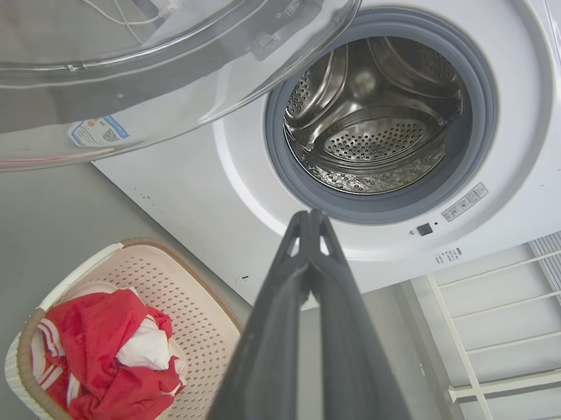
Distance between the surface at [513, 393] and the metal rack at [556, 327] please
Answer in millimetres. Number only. 441
